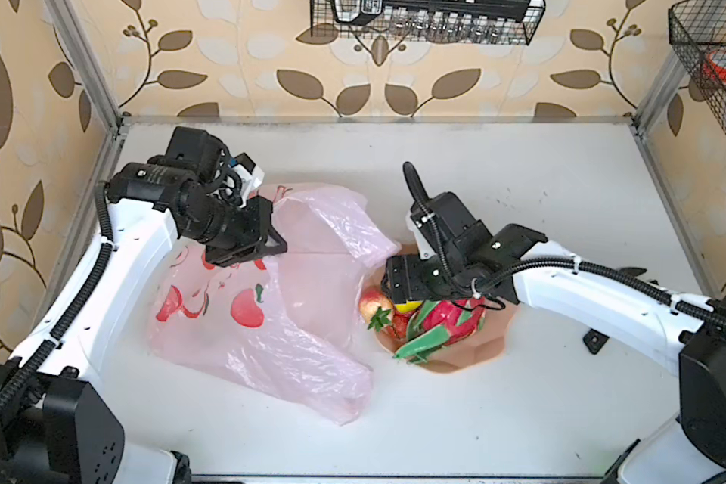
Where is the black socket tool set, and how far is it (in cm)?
(429, 1), 85.7 cm
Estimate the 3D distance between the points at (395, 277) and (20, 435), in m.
0.476
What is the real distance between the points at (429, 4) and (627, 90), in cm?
59.4
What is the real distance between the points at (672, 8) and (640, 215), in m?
0.399
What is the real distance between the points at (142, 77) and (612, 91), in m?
1.010
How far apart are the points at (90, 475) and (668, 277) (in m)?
0.939
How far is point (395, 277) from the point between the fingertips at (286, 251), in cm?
15.6
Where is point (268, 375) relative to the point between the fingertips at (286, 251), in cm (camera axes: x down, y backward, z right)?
16.4, 2.9, -2.2
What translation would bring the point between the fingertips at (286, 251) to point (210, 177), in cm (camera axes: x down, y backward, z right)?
-10.5, 11.7, -8.0
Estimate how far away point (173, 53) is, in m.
1.127
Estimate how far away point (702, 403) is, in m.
0.454
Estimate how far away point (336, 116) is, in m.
1.265
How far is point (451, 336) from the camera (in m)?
0.848
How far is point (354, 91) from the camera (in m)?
1.208
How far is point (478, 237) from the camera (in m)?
0.680
